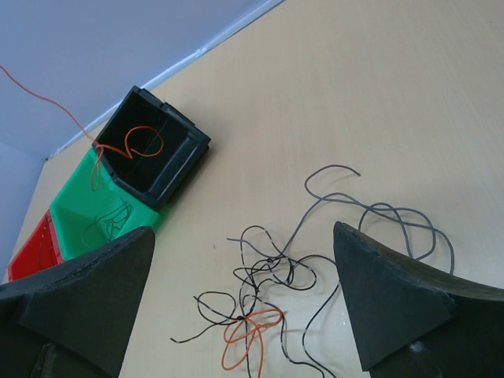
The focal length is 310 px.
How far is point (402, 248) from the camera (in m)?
0.246
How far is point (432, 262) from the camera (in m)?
0.230
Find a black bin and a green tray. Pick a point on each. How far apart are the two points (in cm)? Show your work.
Black bin: pixel (138, 172), depth ≈ 51.4 cm
Green tray: pixel (90, 216), depth ≈ 53.0 cm
Difference across the image ≈ 11.7 cm
Depth difference = 53.0 - 51.4 = 1.6 cm
Total distance = √(difference across the image² + depth difference²) = √(11.7² + 1.6²) = 11.8 cm
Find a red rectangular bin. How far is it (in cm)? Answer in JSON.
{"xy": [39, 255], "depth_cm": 51.2}
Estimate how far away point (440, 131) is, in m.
0.263
